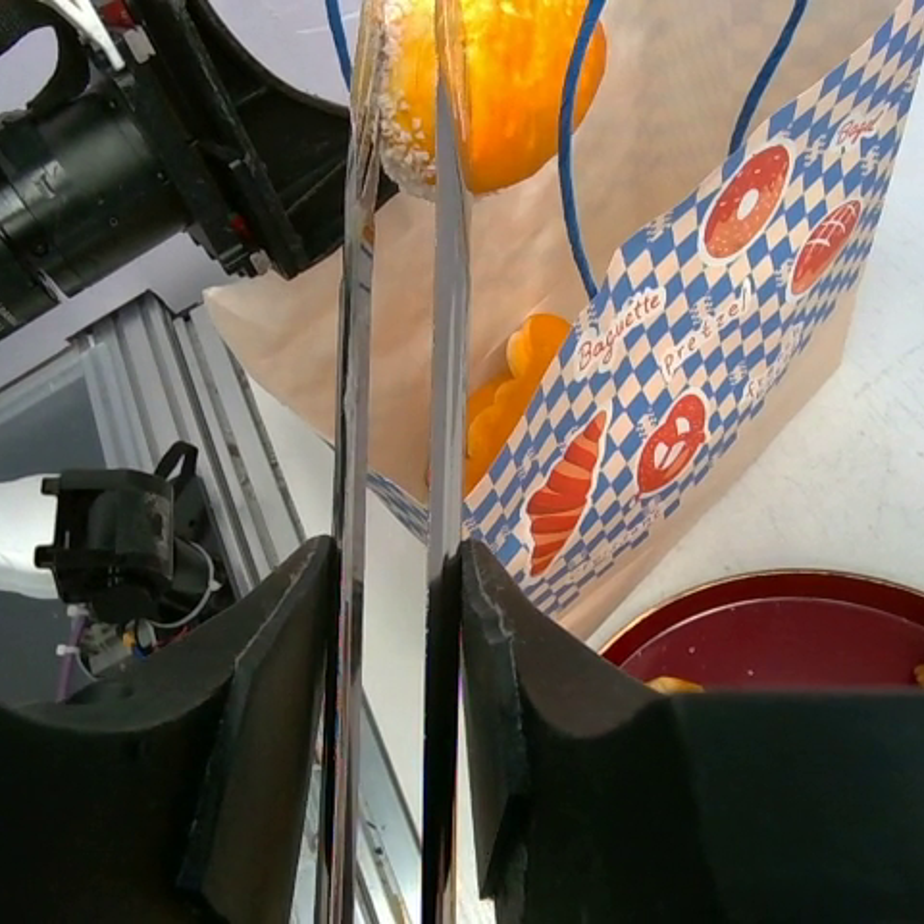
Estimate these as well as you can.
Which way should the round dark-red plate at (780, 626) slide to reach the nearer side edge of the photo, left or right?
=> right
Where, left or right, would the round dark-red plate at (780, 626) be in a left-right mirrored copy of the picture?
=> left
